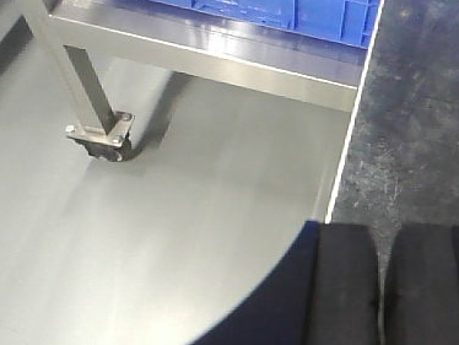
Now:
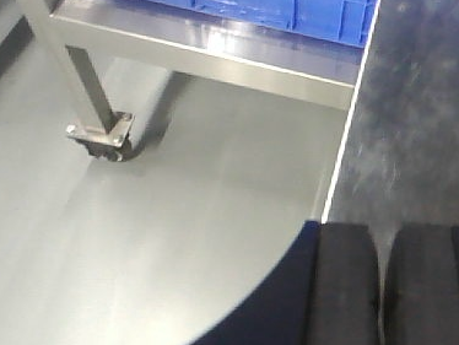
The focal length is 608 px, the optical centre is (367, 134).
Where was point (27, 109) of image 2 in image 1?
[27, 109]
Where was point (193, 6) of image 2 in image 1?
[193, 6]
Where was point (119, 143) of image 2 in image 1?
[119, 143]
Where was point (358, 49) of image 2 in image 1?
[360, 50]
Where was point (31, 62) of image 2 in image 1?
[31, 60]
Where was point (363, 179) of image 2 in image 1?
[365, 194]
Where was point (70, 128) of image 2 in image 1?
[69, 128]
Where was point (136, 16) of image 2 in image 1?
[135, 16]
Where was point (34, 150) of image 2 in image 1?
[34, 149]
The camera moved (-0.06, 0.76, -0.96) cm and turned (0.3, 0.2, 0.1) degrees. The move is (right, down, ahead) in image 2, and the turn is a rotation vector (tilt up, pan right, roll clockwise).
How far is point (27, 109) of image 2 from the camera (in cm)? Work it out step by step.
Match in image 1: (27, 109)
Lens distortion: small
With the camera's turn undone = (27, 109) rotated by (-0.3, -0.2, -0.1) degrees = (24, 113)
Shift in y = 113 - 109 = 4 px, too small to triangulate
Depth by eye ≈ 125.9 cm
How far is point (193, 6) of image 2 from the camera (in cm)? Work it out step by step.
Match in image 1: (193, 6)
Lens distortion: small
With the camera's turn undone = (193, 6) rotated by (-0.3, -0.2, -0.1) degrees = (191, 9)
Shift in y = 9 - 6 = 3 px, too small to triangulate
Depth by eye ≈ 85.4 cm
